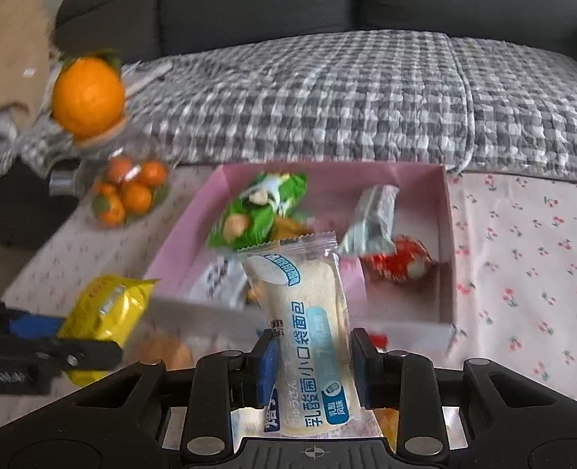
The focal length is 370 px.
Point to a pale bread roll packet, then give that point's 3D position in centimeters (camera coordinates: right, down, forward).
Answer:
(303, 317), at (0.5, 2.9, 12.6)

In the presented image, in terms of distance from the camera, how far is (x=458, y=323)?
10.35 inches

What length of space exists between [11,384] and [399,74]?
0.55 m

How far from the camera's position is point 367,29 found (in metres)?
0.77

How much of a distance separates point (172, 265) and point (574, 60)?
87.6 cm

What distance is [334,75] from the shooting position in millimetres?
503

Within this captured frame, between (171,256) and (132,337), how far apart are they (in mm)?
87

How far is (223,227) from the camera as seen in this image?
13.73 inches

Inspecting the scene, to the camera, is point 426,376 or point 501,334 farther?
point 501,334

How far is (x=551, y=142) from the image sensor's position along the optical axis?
345 mm

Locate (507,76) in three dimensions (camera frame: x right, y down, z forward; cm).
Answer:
(34.5, -25.8, 48.2)

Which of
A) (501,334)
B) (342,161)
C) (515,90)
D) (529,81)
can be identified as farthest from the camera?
(529,81)

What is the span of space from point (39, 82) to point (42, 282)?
0.76 metres

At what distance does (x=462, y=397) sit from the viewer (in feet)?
0.26

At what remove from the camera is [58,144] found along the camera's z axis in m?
0.62

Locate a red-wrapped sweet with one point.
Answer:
(398, 260)

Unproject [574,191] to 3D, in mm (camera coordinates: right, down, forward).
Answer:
(320, -52, 327)

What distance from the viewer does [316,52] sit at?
66.5 centimetres

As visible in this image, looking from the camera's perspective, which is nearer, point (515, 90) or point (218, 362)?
point (218, 362)
